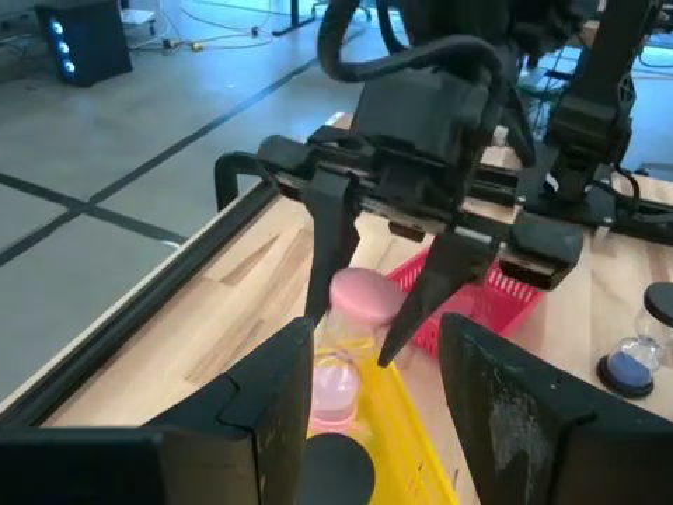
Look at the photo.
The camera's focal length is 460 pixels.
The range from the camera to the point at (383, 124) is 19.9 centimeters.
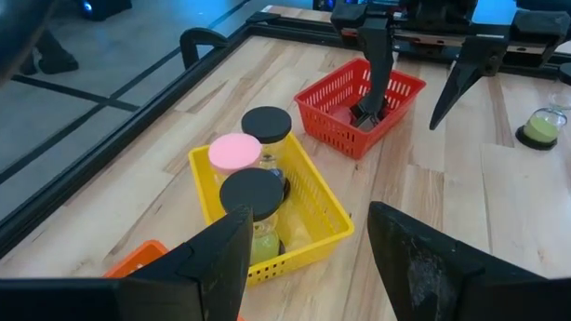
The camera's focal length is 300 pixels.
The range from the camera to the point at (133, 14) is 317.2 centimeters.
